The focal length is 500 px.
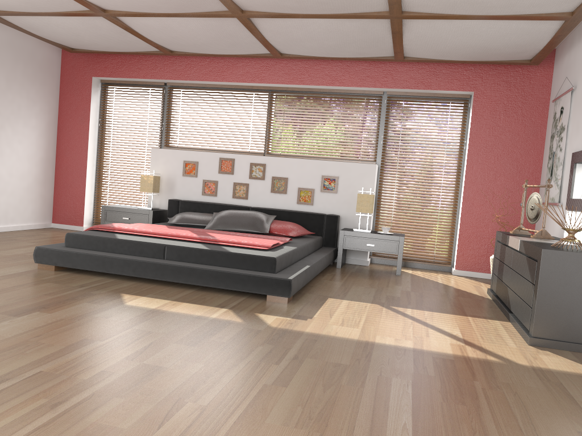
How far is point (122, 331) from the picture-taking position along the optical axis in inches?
107

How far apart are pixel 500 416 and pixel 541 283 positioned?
52.9 inches

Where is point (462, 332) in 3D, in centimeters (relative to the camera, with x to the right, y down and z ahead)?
(112, 75, 329)

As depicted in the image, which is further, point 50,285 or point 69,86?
point 69,86

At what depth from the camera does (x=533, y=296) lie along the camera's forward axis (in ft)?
10.6

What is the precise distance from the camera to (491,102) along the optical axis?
18.6 feet

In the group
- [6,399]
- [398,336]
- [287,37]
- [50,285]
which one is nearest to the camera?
[6,399]

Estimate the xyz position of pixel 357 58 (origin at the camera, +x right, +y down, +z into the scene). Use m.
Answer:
(0.75, -1.80, 5.71)

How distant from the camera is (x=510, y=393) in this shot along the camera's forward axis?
230 cm

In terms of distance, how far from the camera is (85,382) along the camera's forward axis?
2.03 metres

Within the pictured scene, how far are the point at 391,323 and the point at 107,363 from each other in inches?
73.9

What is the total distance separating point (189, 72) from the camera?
21.3 feet

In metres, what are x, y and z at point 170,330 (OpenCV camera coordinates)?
(-0.67, 0.63, 2.81)

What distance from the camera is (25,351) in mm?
2314

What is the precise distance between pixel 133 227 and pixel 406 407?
3.25 m

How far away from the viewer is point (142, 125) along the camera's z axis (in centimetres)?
686

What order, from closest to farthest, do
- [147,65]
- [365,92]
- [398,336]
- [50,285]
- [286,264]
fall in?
[398,336] → [50,285] → [286,264] → [365,92] → [147,65]

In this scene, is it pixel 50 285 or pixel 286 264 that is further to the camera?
pixel 286 264

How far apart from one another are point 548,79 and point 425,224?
6.81 ft

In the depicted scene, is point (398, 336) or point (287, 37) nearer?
point (398, 336)

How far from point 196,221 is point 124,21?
7.18ft

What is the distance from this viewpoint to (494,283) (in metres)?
4.59

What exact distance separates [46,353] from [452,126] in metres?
5.02
